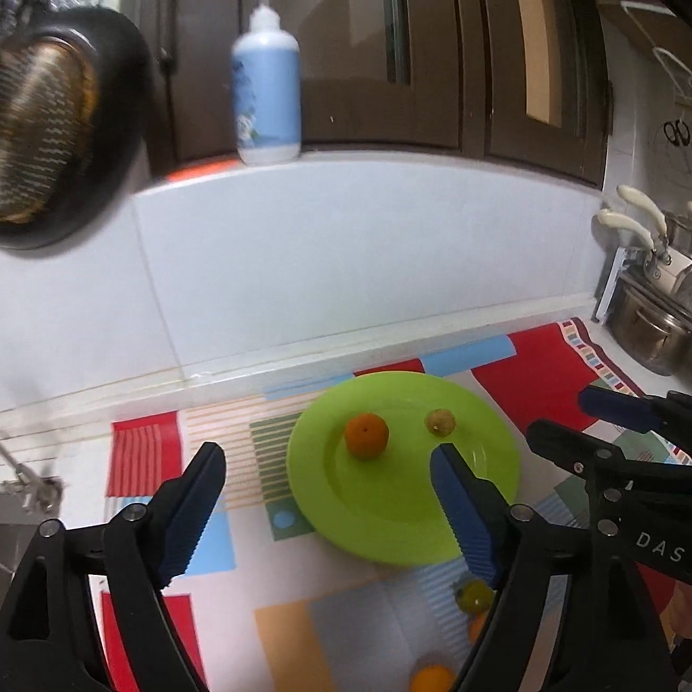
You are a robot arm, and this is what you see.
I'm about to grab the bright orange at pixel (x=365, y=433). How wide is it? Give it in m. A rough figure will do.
approx. 0.04 m
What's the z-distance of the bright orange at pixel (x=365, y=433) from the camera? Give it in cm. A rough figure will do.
approx. 28 cm
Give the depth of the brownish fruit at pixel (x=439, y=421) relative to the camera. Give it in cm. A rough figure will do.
approx. 30 cm
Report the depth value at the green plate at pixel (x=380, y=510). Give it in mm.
approx. 256 mm
